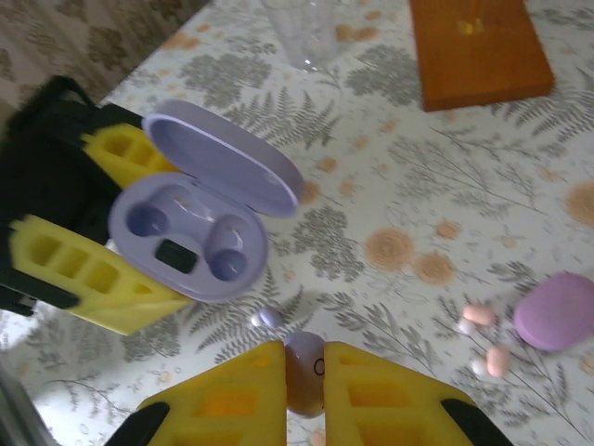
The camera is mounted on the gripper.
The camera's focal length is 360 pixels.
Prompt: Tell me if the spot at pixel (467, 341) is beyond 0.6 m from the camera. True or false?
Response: false

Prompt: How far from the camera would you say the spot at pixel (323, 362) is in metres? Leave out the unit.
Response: 0.086

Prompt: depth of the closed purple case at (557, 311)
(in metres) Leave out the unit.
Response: 0.243

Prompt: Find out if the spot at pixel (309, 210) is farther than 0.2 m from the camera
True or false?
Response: true

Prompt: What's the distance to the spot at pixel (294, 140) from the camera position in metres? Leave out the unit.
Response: 0.416

